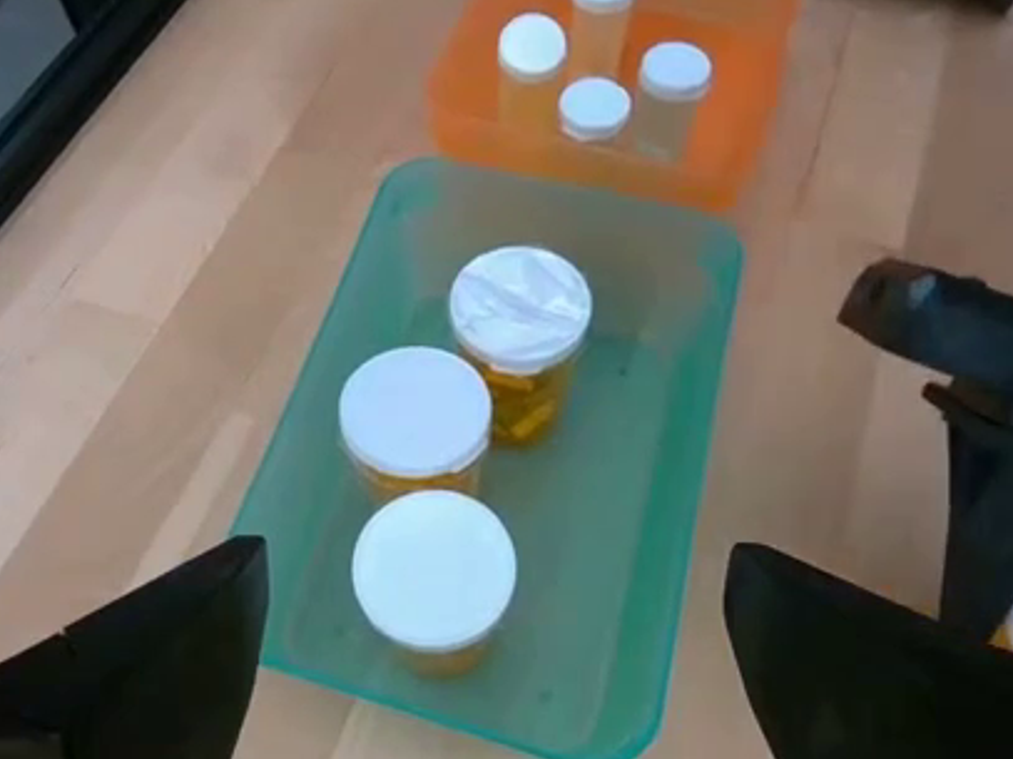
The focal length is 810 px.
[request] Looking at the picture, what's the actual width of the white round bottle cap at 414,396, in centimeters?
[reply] 4.4 cm
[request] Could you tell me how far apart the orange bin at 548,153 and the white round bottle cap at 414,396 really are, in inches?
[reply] 4.8 in
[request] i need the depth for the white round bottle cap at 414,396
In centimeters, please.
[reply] 24.3 cm
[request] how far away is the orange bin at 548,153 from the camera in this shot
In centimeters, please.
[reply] 30.3 cm
